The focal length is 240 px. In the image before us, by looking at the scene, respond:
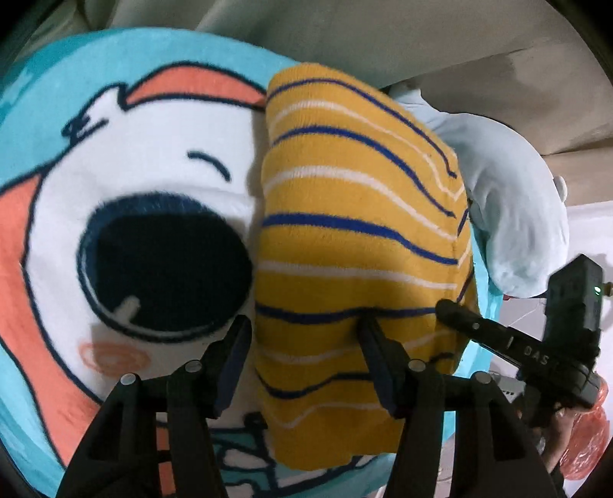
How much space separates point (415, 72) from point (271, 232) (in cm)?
27.3

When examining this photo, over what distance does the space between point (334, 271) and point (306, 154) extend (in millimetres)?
57

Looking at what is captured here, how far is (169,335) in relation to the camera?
0.118 m

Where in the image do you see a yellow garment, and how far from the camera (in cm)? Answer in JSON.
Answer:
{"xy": [356, 215], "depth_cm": 10.9}

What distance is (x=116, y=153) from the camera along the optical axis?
10.5 centimetres

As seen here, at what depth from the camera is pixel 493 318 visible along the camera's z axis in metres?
0.389

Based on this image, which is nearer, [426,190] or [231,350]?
[231,350]

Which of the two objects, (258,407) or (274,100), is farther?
(258,407)

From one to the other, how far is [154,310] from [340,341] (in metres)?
0.106

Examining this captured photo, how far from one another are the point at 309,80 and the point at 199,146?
0.082m

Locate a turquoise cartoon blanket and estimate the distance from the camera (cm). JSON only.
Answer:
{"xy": [134, 153], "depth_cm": 11.1}

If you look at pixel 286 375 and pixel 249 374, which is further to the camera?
pixel 249 374

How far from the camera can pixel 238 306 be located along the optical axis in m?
0.140

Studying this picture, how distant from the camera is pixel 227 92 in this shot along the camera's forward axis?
142mm

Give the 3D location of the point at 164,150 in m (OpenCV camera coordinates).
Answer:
(-0.091, -0.069, 0.121)

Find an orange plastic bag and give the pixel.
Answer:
(586, 441)

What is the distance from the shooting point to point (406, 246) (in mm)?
131

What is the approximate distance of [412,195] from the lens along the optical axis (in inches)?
5.44

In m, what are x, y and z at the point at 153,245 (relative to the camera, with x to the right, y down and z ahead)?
(-0.085, -0.007, 0.113)

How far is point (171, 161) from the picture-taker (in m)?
0.124

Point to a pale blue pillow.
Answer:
(513, 215)
